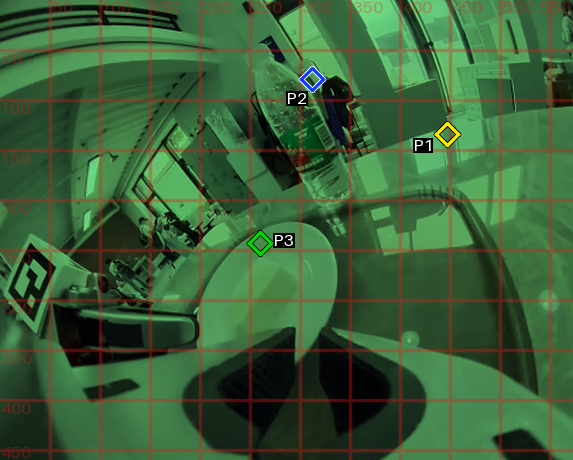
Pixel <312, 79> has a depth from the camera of seventy-six inches.
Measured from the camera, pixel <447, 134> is nine inches away.
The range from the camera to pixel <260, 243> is eight inches.
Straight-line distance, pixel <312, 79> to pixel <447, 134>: ninety-six inches.
